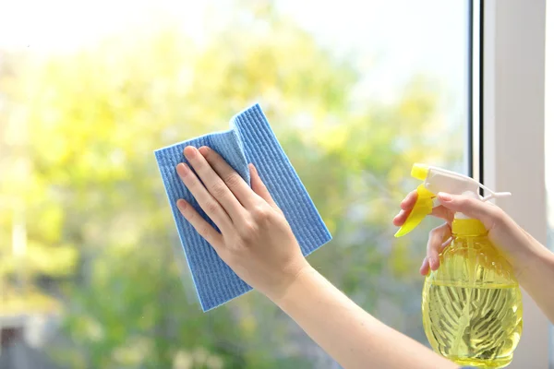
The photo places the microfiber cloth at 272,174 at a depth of 964 millimetres.
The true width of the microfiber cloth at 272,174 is 185 millimetres.
